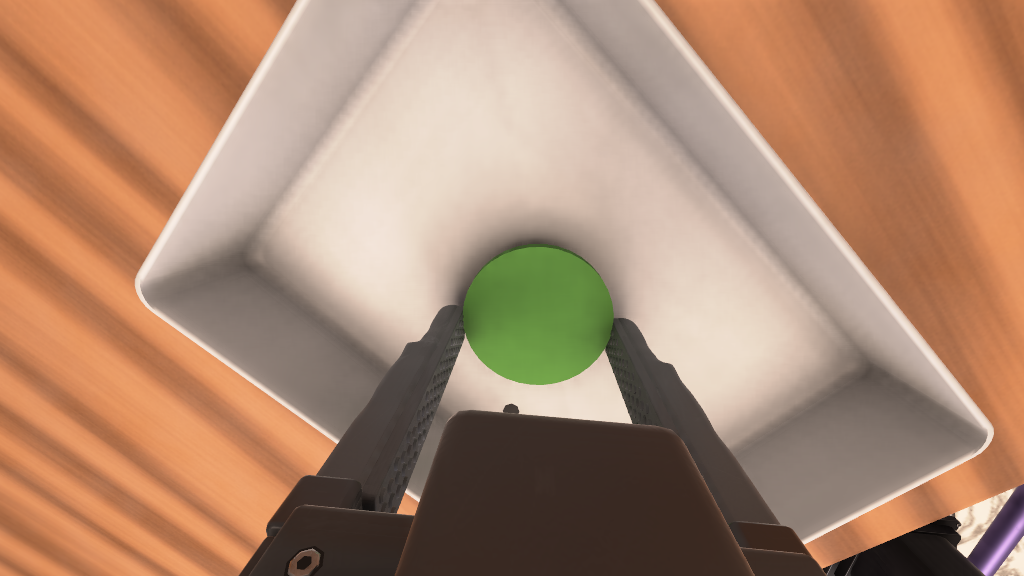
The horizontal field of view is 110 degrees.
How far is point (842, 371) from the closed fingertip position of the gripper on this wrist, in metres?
0.154

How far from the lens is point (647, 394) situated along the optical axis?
0.360ft

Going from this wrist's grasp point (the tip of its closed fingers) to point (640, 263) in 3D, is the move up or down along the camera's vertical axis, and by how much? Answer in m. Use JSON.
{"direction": "up", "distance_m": 0.030}

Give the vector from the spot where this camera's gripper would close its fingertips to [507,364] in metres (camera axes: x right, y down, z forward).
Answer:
(-0.013, 0.017, 0.000)

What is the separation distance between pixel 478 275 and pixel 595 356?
0.210ft

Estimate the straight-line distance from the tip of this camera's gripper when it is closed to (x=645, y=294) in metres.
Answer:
0.055

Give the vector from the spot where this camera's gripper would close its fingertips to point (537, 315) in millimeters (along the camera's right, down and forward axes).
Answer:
(0, -7, -9)

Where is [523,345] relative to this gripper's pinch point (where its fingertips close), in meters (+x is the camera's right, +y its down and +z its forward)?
(-0.006, 0.007, -0.003)

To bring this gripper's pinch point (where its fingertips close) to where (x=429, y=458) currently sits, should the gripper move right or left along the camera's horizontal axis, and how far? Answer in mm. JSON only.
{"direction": "left", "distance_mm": 50}

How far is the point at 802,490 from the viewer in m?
0.161

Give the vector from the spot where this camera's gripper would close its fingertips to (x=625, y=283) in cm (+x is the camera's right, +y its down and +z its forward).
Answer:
(4.2, -2.1, 0.3)

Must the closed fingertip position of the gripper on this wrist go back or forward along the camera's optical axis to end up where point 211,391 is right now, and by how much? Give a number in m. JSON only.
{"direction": "forward", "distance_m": 0.043}

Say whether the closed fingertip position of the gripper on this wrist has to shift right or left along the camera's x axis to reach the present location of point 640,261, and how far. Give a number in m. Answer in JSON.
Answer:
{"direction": "right", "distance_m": 0.048}

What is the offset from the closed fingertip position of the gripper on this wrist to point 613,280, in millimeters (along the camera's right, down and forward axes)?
(37, -22, 3)

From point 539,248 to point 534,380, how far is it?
6.3cm

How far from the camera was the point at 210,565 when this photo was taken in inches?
10.36

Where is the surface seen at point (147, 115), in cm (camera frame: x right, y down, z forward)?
(-16.1, -7.6, 16.1)

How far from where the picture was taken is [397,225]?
168 millimetres

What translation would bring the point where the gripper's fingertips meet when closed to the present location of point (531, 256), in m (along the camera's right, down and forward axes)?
(-0.003, -0.032, -0.017)

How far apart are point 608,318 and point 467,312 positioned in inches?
2.42
